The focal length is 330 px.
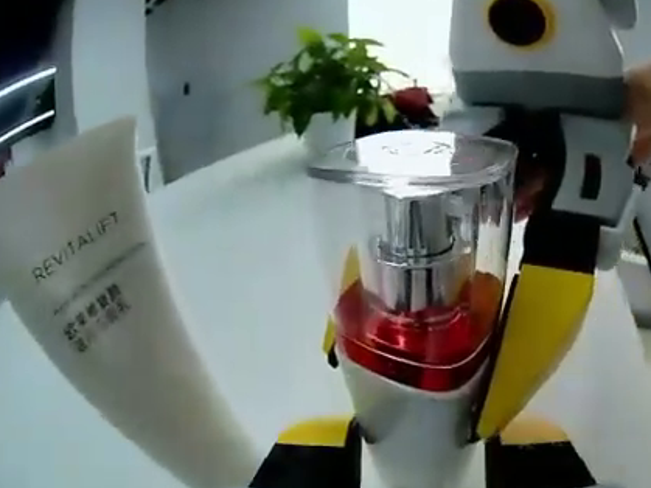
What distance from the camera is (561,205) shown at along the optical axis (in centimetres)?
7.9

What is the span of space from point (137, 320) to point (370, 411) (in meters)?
0.076

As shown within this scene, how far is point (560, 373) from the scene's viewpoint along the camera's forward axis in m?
0.170

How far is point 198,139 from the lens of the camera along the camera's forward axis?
2.863m

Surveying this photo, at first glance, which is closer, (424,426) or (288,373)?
(424,426)

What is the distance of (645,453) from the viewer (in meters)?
0.091

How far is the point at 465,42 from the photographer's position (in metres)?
0.112

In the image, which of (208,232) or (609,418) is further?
(208,232)

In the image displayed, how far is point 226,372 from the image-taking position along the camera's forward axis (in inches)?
9.55

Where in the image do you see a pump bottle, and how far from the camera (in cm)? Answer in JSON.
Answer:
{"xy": [417, 282], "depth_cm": 6.0}

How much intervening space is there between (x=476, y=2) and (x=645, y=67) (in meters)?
0.116

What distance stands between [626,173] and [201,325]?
1.110ft

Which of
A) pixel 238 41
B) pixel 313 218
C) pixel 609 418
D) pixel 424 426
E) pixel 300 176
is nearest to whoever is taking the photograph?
pixel 424 426

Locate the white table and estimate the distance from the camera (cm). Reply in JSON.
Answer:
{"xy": [238, 204], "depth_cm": 63.3}

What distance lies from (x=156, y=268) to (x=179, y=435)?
0.191ft

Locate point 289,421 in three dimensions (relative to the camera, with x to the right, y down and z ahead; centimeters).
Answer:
(-2.9, 11.3, 19.2)

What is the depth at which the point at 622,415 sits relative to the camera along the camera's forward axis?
0.121m

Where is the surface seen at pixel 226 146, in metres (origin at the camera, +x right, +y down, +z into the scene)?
(-0.925, -0.861, 2.781)

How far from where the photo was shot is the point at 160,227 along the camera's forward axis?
620 mm

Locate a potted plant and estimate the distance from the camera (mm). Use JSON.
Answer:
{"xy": [331, 80], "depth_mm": 760}

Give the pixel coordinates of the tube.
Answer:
(98, 297)
